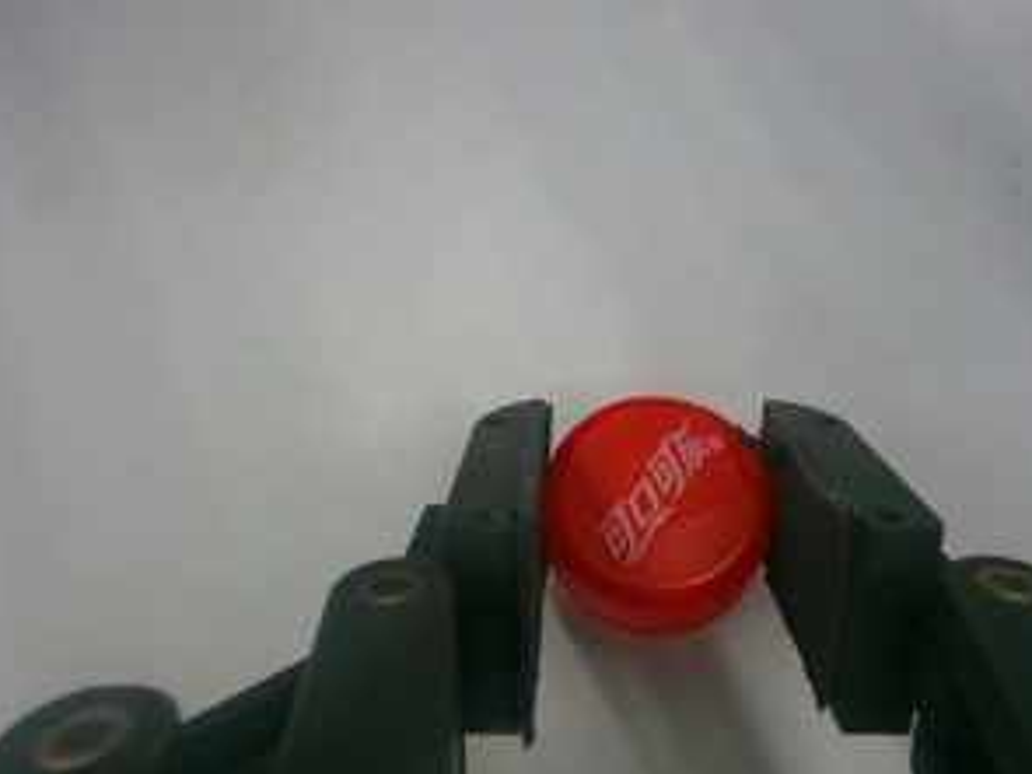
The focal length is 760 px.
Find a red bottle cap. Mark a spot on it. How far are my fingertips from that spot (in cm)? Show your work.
Where the fingertips would meet: at (646, 463), depth: about 11.2 cm
Red bottle cap: at (659, 516), depth: about 8.2 cm
Ahead = object depth - fingertip depth = 8.2 - 11.2 = -3.0 cm
Right of the fingertips: about -0.1 cm
Down from the fingertips: about 0.4 cm
Straight-line distance = sqrt(ahead^2 + right^2 + down^2) = sqrt((-3.0)^2 + (-0.1)^2 + 0.4^2) = 3.0 cm
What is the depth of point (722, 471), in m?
0.084
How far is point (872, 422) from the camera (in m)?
0.118
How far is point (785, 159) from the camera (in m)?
0.132
